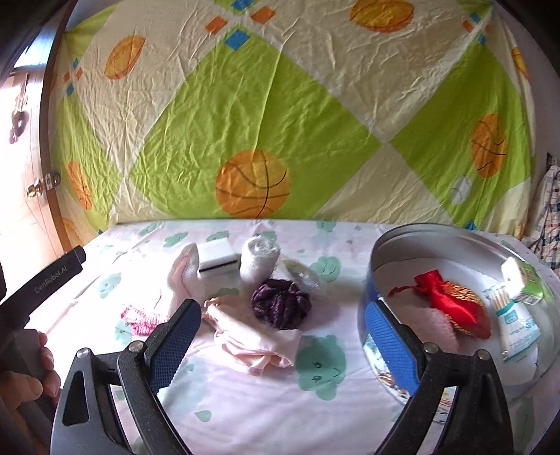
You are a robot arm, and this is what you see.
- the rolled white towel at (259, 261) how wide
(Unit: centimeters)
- Something like 3.7 centimeters.
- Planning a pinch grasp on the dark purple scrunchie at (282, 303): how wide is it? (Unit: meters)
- My estimate is 0.057 meters.
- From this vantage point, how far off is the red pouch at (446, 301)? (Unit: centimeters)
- Roughly 15.5 centimeters.
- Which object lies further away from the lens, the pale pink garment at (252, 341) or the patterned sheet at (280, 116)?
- The patterned sheet is further.
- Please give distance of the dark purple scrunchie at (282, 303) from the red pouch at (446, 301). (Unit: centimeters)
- approx 16.4 centimeters
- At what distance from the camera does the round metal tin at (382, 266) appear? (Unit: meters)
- 0.258 meters.
